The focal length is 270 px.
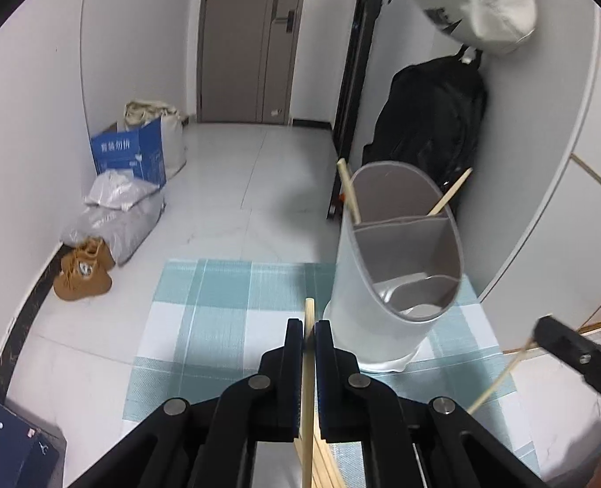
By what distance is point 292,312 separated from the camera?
0.305 meters

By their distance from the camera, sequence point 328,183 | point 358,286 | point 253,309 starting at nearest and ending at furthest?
point 358,286 < point 253,309 < point 328,183

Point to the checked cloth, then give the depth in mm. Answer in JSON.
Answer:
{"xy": [219, 297], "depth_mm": 308}

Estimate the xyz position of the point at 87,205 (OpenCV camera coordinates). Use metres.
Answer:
(-0.952, -0.194, 0.937)

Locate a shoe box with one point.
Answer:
[3,447]

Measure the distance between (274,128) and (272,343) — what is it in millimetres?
2214

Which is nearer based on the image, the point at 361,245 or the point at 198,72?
the point at 361,245

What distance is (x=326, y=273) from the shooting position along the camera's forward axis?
1.173 feet

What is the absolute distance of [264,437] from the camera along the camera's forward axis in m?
0.061

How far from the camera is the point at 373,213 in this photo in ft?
0.756

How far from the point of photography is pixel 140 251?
924 millimetres

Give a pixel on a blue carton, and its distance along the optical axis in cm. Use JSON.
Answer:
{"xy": [131, 152], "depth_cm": 97.7}

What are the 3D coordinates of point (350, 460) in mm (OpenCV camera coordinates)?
(43, 188, 179)

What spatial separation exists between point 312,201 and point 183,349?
3.657 ft

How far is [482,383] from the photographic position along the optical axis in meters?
0.235

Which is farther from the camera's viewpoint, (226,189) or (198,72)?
(198,72)

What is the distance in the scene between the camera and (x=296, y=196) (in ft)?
4.358

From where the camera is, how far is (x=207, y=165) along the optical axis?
1519mm

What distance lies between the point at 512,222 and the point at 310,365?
39.7cm

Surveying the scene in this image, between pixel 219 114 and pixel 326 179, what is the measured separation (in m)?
1.409

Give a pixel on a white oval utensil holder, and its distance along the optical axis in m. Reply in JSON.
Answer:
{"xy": [391, 293], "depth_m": 0.195}
